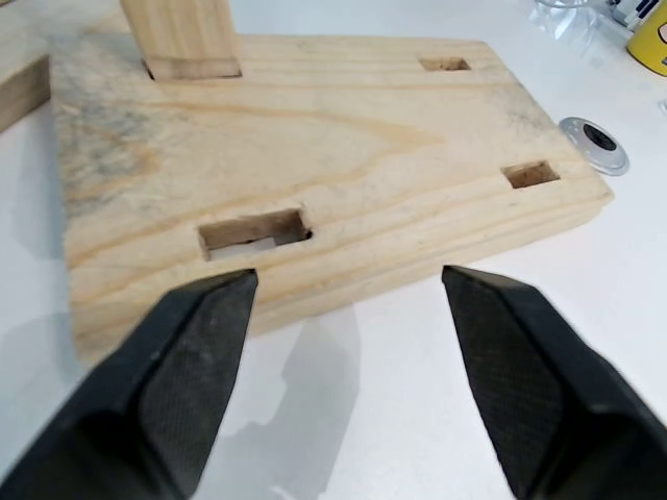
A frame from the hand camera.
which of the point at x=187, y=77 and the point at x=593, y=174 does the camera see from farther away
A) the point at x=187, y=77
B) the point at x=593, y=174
B

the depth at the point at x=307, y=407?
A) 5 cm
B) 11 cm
B

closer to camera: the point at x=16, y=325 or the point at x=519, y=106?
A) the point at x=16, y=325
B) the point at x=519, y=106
A

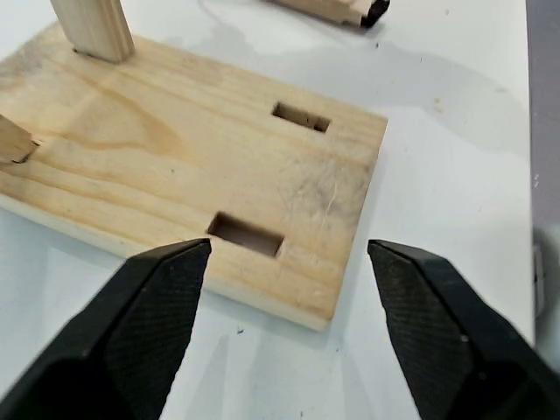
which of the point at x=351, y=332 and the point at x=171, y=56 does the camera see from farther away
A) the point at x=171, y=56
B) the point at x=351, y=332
A

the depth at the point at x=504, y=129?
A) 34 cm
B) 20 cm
B

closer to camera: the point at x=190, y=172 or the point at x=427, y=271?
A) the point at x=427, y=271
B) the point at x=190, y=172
A

